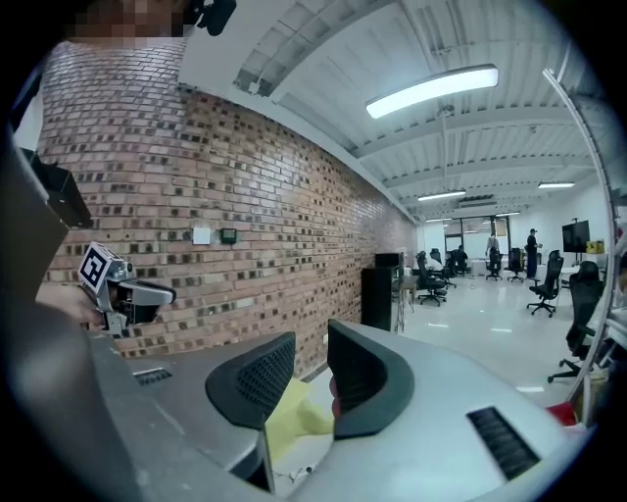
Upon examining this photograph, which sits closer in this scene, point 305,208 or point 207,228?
point 207,228

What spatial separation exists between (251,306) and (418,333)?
272.5cm

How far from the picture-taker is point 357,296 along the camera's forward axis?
83.88 inches

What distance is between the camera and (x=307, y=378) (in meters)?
1.349

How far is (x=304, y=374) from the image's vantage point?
52.75 inches

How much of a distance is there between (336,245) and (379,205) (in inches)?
76.38

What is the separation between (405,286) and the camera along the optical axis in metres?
2.334

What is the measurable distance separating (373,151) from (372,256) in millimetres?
1855

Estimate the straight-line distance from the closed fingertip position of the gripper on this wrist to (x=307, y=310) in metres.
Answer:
1.414

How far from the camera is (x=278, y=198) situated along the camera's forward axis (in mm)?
1238

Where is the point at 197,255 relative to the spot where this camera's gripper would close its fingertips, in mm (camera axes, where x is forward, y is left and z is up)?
(685, 709, 19)

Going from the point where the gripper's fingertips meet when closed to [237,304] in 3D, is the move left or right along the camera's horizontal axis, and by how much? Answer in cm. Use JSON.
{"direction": "left", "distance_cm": 51.8}

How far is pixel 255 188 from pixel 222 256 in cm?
57.8

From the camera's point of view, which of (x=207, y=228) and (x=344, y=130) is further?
(x=344, y=130)

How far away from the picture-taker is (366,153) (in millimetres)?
2251

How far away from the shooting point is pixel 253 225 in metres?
1.077

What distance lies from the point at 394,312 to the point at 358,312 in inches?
22.10

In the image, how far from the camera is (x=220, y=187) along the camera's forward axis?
0.901 m

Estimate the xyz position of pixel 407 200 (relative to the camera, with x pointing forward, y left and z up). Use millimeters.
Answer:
(4390, -3215, 1676)

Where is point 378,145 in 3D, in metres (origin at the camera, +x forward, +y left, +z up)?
(2.079, -1.123, 1.763)

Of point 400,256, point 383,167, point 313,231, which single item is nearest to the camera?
point 313,231

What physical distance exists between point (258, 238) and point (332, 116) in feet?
6.500

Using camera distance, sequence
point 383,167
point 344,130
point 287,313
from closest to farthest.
1. point 287,313
2. point 344,130
3. point 383,167

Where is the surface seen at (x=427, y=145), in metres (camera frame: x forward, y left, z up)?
(1.981, -2.130, 1.925)

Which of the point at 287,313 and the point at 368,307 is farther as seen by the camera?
the point at 368,307

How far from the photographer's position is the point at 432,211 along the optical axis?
418.7 centimetres

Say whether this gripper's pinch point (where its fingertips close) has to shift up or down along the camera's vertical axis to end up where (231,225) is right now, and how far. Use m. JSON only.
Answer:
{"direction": "up", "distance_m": 0.229}
